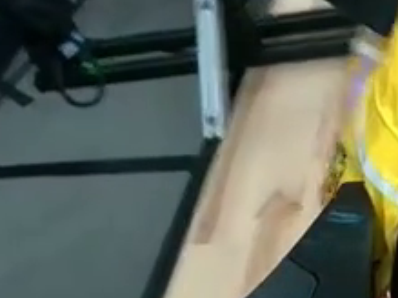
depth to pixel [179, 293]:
47.8 cm.
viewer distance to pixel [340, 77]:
59.2 cm.
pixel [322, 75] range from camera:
60.7 cm.
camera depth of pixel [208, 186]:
55.3 cm.
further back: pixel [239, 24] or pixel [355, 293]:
Pixel [239, 24].
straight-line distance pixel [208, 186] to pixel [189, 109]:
14.2 cm.
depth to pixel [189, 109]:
67.2 cm.
